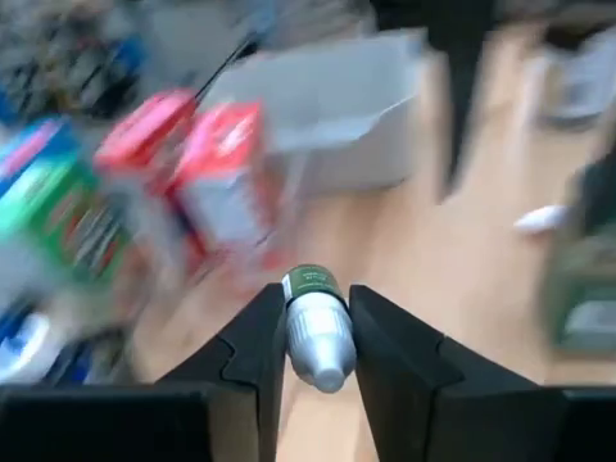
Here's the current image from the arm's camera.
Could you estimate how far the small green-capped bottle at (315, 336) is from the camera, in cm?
approximately 9 cm
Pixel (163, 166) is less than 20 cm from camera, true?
no
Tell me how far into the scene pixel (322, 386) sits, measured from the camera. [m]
approximately 0.08 m
